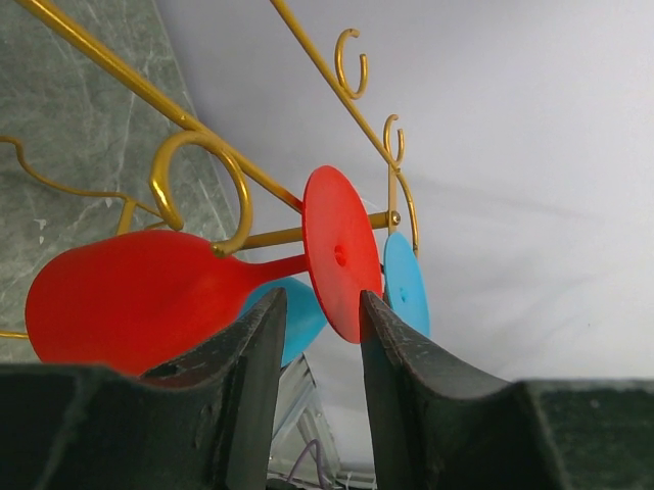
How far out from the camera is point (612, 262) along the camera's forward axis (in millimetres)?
498

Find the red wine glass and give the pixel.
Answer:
(134,297)

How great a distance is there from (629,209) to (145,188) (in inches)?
23.07

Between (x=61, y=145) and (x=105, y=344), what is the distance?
0.31 meters

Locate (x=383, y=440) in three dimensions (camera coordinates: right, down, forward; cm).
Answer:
(1.4, 4.8, 9.8)

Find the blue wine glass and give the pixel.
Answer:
(404, 286)

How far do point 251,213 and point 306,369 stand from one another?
0.68 meters

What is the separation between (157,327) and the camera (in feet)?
0.59

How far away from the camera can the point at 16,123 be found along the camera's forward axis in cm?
37.1

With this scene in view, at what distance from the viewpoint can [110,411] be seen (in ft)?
0.12

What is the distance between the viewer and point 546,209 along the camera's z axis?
1.642 feet

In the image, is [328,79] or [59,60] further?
[59,60]

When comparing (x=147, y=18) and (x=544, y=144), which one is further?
(x=147, y=18)

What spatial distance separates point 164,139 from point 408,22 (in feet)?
1.13

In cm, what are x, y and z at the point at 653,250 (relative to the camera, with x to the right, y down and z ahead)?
(39.8, 0.3, 48.1)

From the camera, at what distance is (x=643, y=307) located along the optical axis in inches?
20.00

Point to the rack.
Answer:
[203, 144]

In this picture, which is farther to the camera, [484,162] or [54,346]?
[484,162]

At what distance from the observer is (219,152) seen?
0.373 feet

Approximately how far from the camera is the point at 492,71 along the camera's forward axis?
1.536 ft
